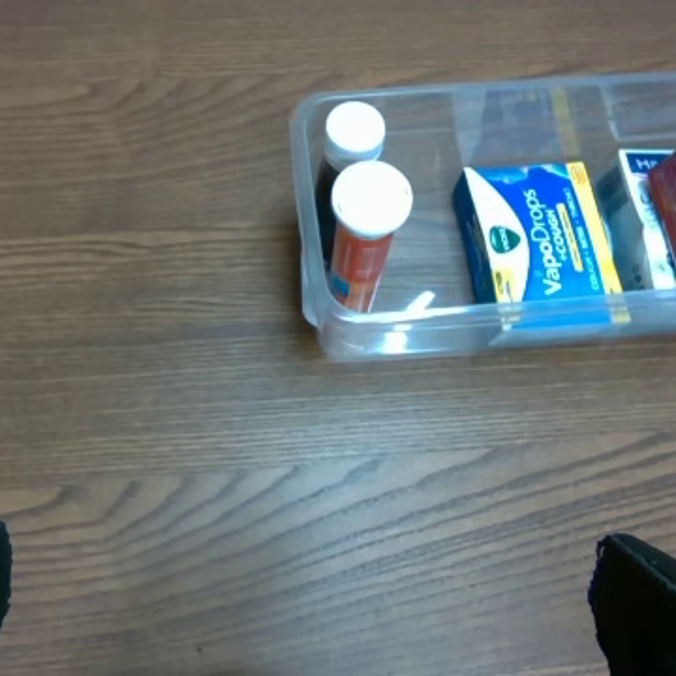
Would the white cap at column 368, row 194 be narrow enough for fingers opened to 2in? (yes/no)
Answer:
Yes
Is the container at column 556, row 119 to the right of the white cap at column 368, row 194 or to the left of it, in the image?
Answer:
Right
